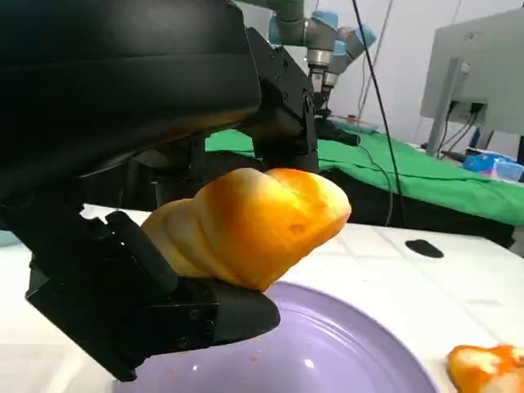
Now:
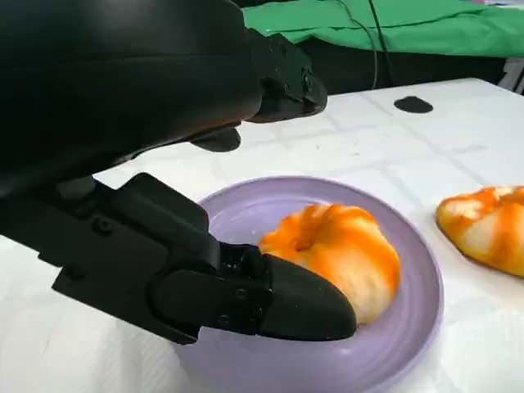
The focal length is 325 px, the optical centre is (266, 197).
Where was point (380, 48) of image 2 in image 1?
[396, 191]
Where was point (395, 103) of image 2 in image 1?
[407, 243]
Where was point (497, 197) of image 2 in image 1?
[516, 357]
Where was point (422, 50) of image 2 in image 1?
[435, 201]
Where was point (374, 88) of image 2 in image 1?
[387, 225]
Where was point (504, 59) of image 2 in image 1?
[513, 227]
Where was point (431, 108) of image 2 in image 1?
[442, 255]
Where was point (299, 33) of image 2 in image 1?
[325, 162]
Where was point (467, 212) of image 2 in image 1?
[484, 364]
